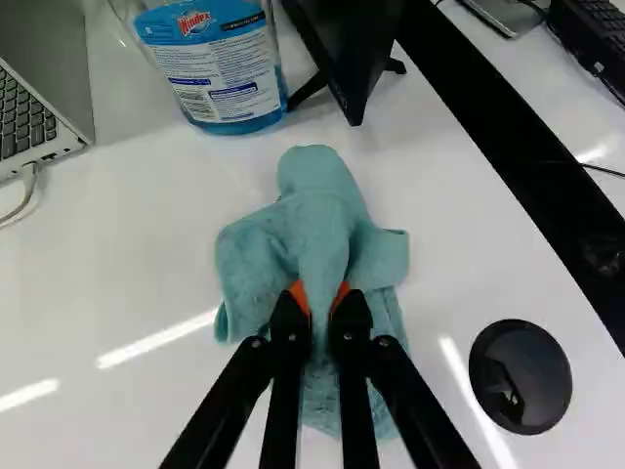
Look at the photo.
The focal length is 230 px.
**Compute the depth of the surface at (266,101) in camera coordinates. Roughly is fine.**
23 cm

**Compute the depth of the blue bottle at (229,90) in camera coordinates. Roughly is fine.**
21 cm

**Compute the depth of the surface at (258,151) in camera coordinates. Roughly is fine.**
26 cm

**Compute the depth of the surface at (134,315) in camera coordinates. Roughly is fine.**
21 cm

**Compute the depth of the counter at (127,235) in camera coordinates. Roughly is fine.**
23 cm

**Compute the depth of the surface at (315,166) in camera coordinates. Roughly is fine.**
18 cm

